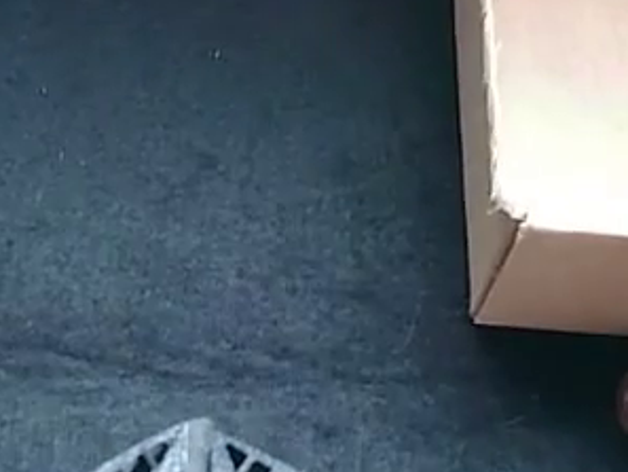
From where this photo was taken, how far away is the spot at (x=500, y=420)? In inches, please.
7.4 in
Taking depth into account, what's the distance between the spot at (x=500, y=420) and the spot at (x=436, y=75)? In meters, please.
0.094 m
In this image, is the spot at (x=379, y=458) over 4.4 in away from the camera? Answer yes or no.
Yes
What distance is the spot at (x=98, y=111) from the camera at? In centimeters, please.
22.0 cm
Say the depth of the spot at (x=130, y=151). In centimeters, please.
21.4 cm
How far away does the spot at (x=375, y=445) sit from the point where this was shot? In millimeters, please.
181 mm
